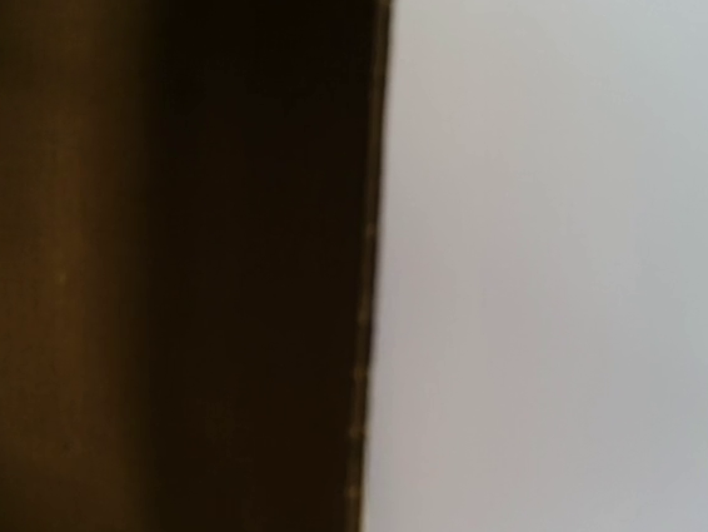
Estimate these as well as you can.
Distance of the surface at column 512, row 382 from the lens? about 553 mm
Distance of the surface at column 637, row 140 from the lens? about 474 mm
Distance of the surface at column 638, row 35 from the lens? about 451 mm
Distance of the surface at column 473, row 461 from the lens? about 585 mm
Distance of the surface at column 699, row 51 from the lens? about 444 mm
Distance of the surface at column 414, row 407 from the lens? about 582 mm
